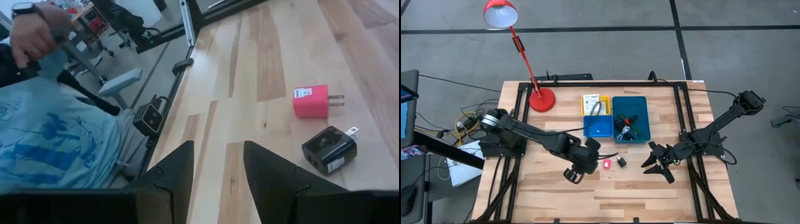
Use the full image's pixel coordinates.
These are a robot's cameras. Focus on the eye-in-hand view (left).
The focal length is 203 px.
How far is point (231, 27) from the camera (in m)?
0.565
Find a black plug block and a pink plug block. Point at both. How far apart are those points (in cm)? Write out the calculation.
Black plug block: pixel (328, 149), depth ≈ 19.8 cm
Pink plug block: pixel (311, 101), depth ≈ 24.5 cm
Gap across the image ≈ 5.2 cm
Depth gap = 24.5 - 19.8 = 4.7 cm
Straight-line distance = √(gap across the image² + depth gap²) = √(5.2² + 4.7²) = 7.0 cm
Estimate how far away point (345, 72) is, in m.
0.287
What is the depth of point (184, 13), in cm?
61.4
